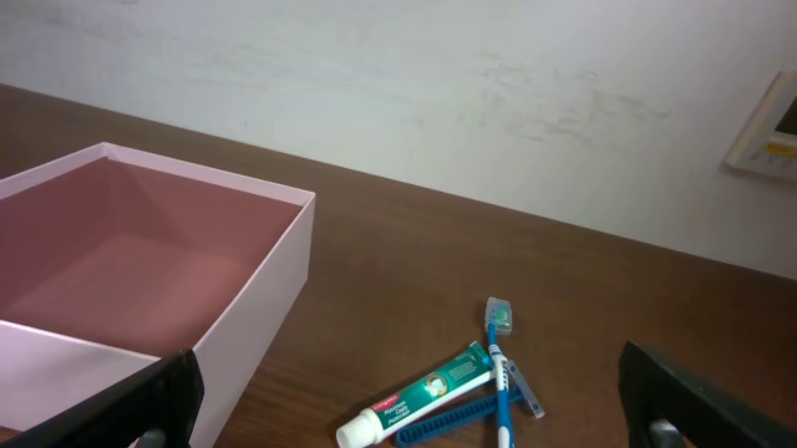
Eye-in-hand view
Distance from the claw tips to the toothpaste tube is estimated at 23.1 cm.
